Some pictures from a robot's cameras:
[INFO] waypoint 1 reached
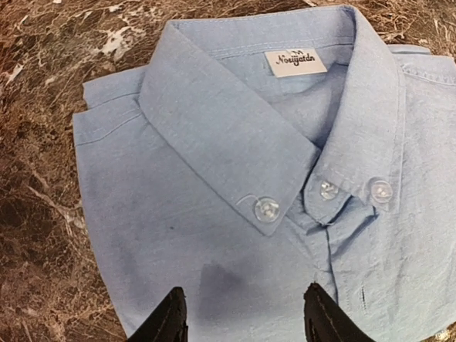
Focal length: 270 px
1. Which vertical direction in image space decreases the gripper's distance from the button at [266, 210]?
Up.
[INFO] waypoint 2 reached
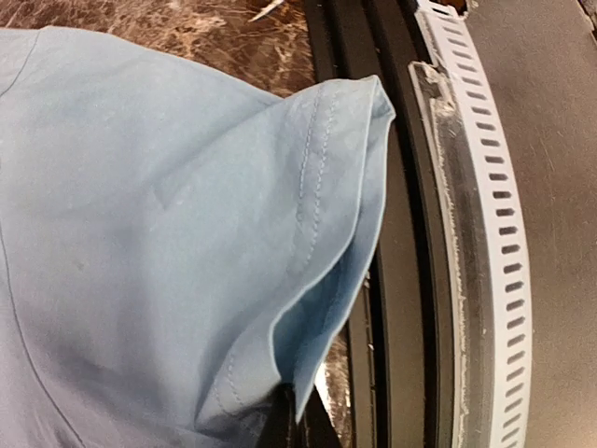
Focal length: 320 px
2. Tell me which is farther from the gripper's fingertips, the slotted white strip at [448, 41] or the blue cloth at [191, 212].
The slotted white strip.
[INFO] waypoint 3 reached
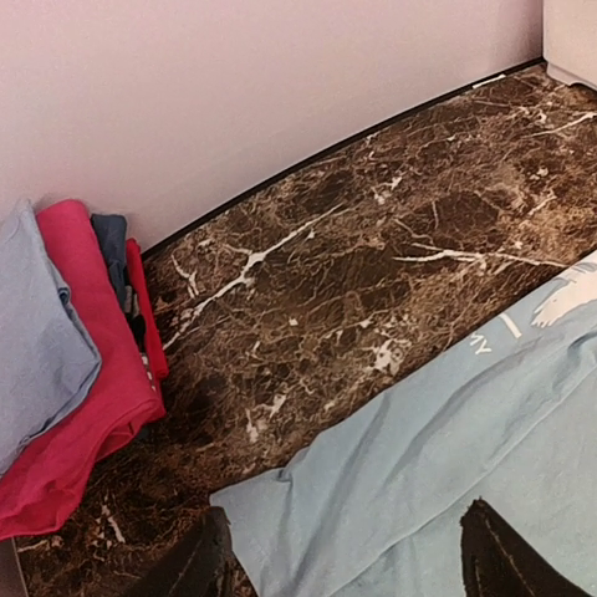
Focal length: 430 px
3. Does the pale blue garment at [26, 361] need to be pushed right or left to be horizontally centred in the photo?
Right.
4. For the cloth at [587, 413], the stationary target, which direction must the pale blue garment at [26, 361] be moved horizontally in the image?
Right.
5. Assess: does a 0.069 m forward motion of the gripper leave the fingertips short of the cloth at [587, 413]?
Yes.
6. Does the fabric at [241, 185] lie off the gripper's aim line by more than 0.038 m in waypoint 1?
No.
